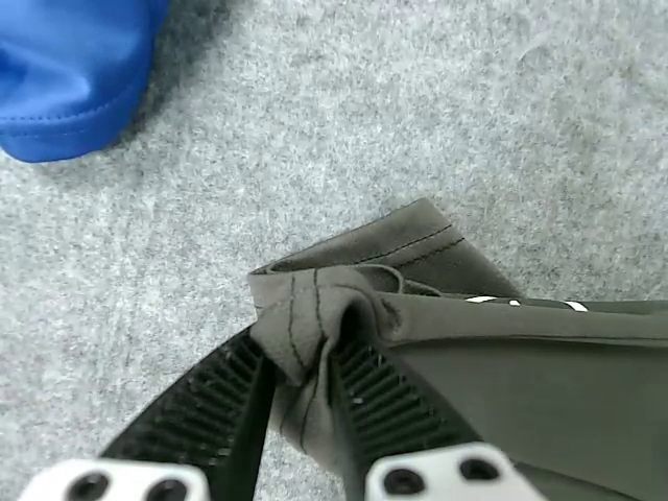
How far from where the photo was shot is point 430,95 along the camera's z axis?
17.1 cm

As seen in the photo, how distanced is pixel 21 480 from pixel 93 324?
0.068 meters

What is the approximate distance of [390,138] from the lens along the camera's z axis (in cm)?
17.3

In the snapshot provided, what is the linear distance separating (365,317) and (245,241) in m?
0.069

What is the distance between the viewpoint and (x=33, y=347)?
0.584ft

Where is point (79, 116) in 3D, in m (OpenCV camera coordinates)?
(-0.074, -0.039, 0.147)

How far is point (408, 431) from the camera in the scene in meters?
0.087

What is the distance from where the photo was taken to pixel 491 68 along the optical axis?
0.171 meters

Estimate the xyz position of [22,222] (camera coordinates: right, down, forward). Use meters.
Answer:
(-0.110, -0.008, 0.176)

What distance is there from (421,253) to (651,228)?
86mm

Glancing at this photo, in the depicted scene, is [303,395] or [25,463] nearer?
[303,395]

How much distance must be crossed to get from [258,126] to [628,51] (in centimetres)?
13.6

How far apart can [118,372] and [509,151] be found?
0.165 m

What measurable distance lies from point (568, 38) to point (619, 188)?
2.25 inches

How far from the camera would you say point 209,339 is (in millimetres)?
176

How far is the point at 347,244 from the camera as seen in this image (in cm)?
16.9

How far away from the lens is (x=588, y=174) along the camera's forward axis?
17.3cm

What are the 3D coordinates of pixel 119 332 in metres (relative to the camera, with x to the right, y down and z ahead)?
(-0.075, 0.033, 0.177)

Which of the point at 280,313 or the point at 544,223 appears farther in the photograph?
the point at 544,223

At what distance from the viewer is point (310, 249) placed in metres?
0.173

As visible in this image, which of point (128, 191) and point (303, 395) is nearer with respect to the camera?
point (303, 395)
